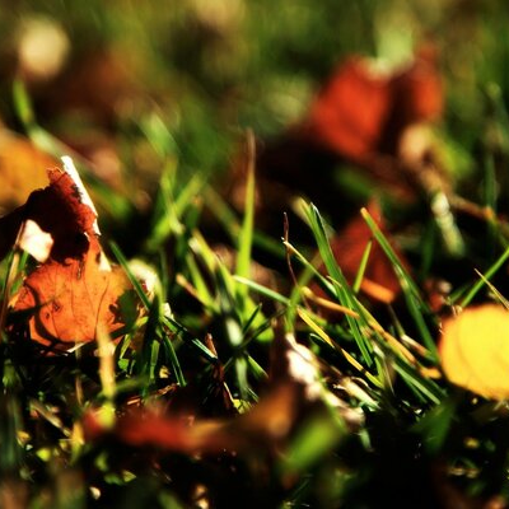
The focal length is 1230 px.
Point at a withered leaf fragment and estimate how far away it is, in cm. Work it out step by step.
Pixel: (62, 261)
Opposite edges: (28, 197), (92, 340)
Size in pixels = √((92 − 28)² + (340 − 197)²) = 157 px
Actual size ≈ 3.9 cm
Depth = focal length × actual size ÷ size in pixels = 1230 × 3.9 ÷ 157 = 30.6 cm
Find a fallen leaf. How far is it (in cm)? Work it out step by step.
Pixel: (246, 426)
Opposite edges: (90, 439), (332, 393)
Size in pixels = √((332 − 90)² + (439 − 393)²) = 246 px
Actual size ≈ 5.3 cm
Depth = focal length × actual size ÷ size in pixels = 1230 × 5.3 ÷ 246 = 26.5 cm
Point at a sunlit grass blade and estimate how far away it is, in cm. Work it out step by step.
Pixel: (247, 222)
Opposite edges: (241, 302), (252, 134)
Size in pixels = √((252 − 241)² + (302 − 134)²) = 168 px
Actual size ≈ 4.7 cm
Depth = focal length × actual size ÷ size in pixels = 1230 × 4.7 ÷ 168 = 34.4 cm
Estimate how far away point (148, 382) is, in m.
0.299
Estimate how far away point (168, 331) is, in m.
0.319
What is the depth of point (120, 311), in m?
0.310
